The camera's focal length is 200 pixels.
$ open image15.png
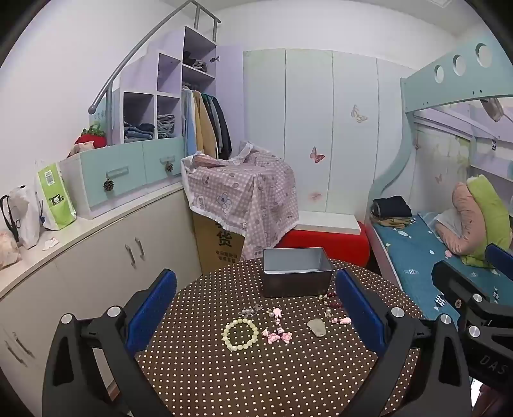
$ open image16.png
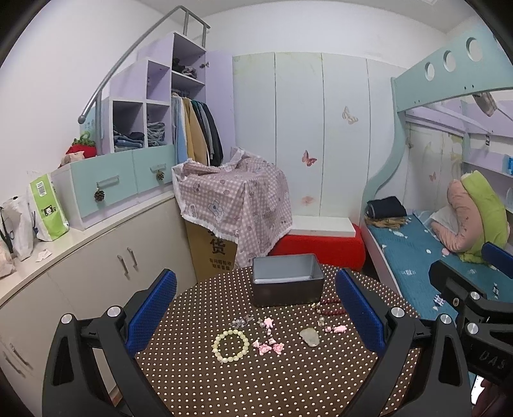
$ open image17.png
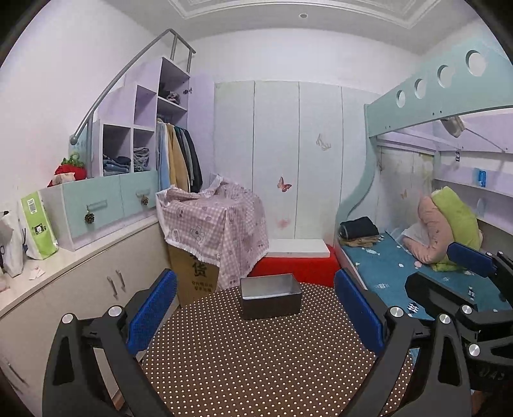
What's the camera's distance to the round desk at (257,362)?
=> 31.0 cm
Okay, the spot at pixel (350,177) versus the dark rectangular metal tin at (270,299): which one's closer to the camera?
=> The dark rectangular metal tin at (270,299)
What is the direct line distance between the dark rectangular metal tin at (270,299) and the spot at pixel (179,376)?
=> 26.9 cm
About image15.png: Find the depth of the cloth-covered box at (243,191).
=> 100.9 cm
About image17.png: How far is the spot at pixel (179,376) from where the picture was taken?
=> 25.8 cm
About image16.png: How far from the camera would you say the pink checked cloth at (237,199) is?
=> 100.0 cm
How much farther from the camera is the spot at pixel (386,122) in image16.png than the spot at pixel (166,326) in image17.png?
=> 88.8 cm
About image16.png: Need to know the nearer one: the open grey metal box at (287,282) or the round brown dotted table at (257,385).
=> The round brown dotted table
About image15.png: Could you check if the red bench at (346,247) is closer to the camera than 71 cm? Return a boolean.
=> False
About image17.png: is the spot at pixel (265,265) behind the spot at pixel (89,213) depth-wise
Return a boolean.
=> True
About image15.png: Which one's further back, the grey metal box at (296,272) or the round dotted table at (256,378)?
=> The grey metal box
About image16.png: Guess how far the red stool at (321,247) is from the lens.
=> 143.8 cm
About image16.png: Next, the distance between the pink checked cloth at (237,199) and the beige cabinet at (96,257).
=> 72.8 cm
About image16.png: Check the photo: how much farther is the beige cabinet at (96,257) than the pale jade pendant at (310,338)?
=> 30.0 cm
